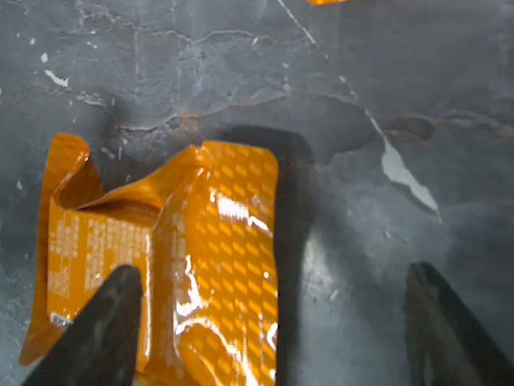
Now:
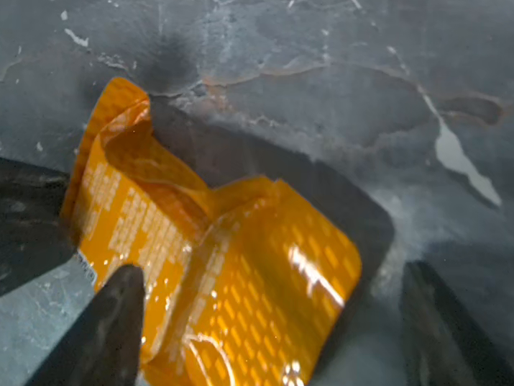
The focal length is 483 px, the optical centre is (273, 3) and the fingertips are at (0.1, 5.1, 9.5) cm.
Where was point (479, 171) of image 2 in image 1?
[418, 181]
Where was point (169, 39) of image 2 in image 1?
[145, 77]
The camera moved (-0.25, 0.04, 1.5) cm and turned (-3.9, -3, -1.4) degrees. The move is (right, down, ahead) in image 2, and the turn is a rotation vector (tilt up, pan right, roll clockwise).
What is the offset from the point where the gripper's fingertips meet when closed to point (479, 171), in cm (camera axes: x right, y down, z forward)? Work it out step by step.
Match in image 1: (418, 181)
Lens distortion: small
With the camera's turn undone = (418, 181) rotated by (3.9, 3, 1.4) degrees = (438, 151)
Disparity in x = 438 − 479 = -41 px
Pixels from centre = 438 − 273 = 165 px
Depth = (focal length × move right − pixels from centre × move ahead) ÷ disparity = (483 × (-0.25) − 165 × 1.5) ÷ (-41) = (-120.75 − 247.5) ÷ (-41) = -368.25 ÷ (-41) = 9.0 cm
Right of the camera ≈ 3.8 cm
Down from the camera ≈ 2.9 cm
From the fingertips = (right, down, depth) − fingertips = (3.8, 2.9, 9.0) − (0.1, 5.1, 9.5) = (3.7, -2.2, -0.5) cm
Between the fingers? no
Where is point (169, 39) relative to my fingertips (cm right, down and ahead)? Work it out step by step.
Match in image 1: (145, 77)
Lens distortion: small
With the camera's turn undone = (145, 77) rotated by (3.9, 3, 1.4) degrees = (171, 40)
Disparity in x = 171 − 169 = 2 px, too small to triangulate
Depth ≈ 13.8 cm
Right of the camera = (x − centre x) × depth ÷ focal length = (169 − 273) × 13.8 ÷ 483 = -3.0 cm
Down from the camera = (y − centre y) × depth ÷ focal length = (39 − 3) × 13.8 ÷ 483 = 1.0 cm
From the fingertips = (right, down, depth) − fingertips = (-3.0, 1.0, 13.8) − (0.1, 5.1, 9.5) = (-3.1, -4.1, 4.3) cm
Between the fingers? no
